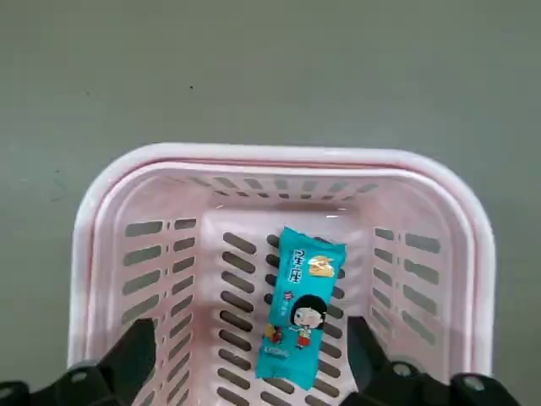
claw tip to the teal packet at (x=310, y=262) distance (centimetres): 12
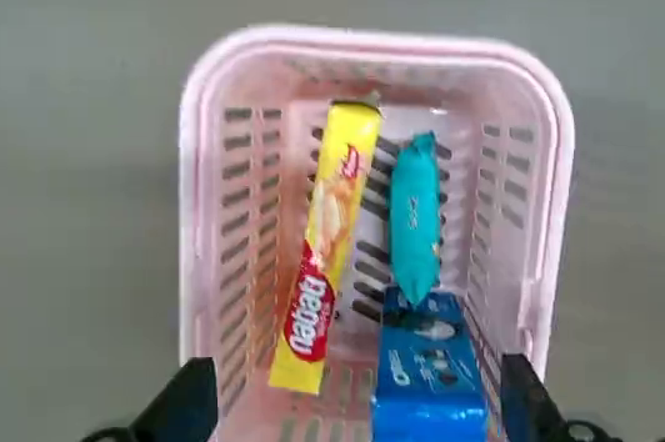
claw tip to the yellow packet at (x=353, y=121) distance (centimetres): 17
